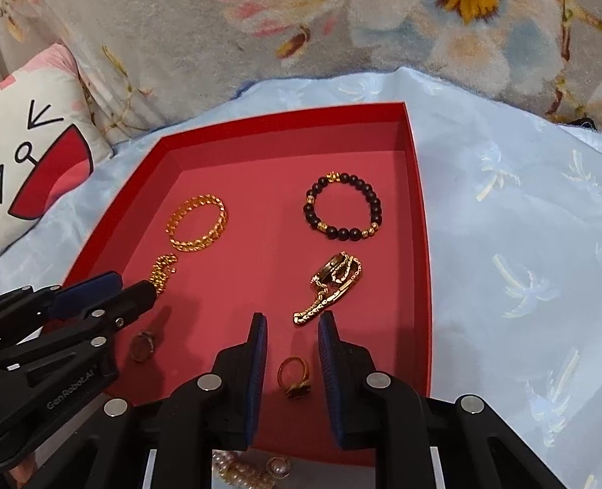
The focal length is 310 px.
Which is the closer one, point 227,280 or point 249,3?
point 227,280

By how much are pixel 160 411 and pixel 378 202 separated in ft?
0.628

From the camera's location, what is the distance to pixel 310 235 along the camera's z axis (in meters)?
0.220

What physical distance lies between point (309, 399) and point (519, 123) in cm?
28.1

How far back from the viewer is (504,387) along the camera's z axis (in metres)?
0.126

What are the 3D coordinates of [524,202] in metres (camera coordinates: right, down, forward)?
(0.164, -0.031, 0.183)

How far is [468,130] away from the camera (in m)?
0.222

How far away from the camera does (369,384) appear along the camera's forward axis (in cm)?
7.3

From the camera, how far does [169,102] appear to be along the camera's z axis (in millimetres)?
411

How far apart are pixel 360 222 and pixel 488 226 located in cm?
9.4

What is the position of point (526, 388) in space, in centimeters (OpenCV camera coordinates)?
(12.2, 7.7, 12.0)

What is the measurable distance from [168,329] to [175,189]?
0.163m

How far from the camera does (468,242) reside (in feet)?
0.619

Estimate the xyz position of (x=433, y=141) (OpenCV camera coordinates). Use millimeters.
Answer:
(113, -87, 235)

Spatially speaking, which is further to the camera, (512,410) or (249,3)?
(249,3)

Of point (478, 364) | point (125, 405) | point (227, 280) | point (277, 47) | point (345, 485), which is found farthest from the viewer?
point (277, 47)

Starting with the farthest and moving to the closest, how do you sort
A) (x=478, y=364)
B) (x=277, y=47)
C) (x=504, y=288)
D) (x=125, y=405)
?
1. (x=277, y=47)
2. (x=504, y=288)
3. (x=478, y=364)
4. (x=125, y=405)

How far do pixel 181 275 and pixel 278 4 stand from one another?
0.284 meters

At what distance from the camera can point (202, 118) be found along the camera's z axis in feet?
1.287

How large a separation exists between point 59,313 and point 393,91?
330 millimetres

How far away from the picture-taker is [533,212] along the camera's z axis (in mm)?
177

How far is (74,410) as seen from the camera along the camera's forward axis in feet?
0.258

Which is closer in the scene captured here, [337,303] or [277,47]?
[337,303]
